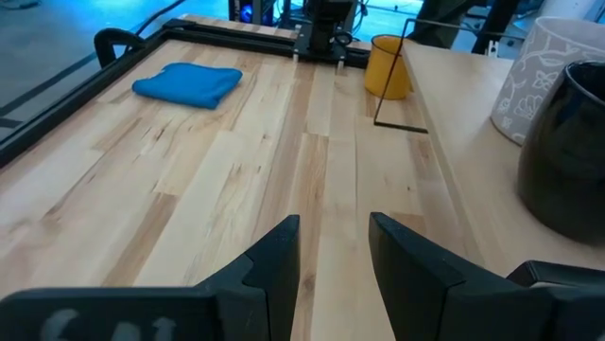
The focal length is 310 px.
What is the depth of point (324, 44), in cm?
70.7
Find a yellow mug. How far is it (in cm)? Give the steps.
Position in the image: (385, 42)
Edge pixels: (388, 35), (388, 98)
Span in the image = 98 - 35 = 63 px
Actual span ≈ 12.7 cm
Distance = focal length · actual span / span in the image = 310 · 12.7 / 63 = 62.5 cm
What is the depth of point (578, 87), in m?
0.172
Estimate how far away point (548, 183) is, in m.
0.200
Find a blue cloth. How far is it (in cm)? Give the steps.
Position in the image: (190, 84)
Edge pixels: (144, 79), (231, 90)
Span in the image = √((231 - 144)² + (90 - 79)²) = 88 px
Actual span ≈ 15.3 cm
Distance = focal length · actual span / span in the image = 310 · 15.3 / 88 = 53.9 cm
